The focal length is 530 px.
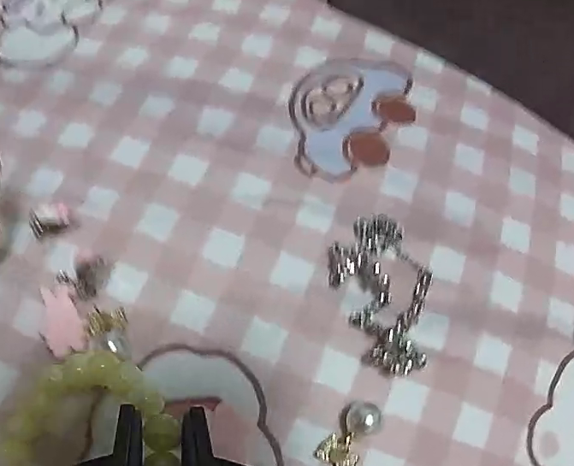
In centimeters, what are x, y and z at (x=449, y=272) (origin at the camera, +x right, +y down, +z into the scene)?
(5.6, 1.2, 17.4)

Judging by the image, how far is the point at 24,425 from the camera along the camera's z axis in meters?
0.14

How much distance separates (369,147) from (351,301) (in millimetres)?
62

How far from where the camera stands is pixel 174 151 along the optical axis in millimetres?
190

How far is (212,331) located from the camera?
0.16 meters

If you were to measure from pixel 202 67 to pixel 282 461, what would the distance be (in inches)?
6.09

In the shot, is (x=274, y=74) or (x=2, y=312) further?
(x=274, y=74)

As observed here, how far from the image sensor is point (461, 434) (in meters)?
0.15

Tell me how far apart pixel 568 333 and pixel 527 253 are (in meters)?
0.03

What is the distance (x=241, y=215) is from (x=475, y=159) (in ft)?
0.31

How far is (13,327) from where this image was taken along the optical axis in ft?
0.50

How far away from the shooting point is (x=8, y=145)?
189 mm

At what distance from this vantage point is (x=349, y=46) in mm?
223

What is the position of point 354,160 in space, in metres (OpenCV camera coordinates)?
(0.025, -0.027, 0.193)

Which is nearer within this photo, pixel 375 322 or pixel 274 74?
pixel 375 322

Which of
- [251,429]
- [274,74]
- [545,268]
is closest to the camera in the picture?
[251,429]

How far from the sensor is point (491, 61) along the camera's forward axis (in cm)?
20.8

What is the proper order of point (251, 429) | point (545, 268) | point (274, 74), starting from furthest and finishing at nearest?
point (274, 74), point (545, 268), point (251, 429)

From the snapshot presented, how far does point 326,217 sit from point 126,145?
79 mm

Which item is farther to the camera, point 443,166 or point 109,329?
point 443,166

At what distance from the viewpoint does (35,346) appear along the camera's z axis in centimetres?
15.1

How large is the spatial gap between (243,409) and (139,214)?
0.247 feet

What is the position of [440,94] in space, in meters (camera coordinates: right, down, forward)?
(0.067, -0.058, 0.213)
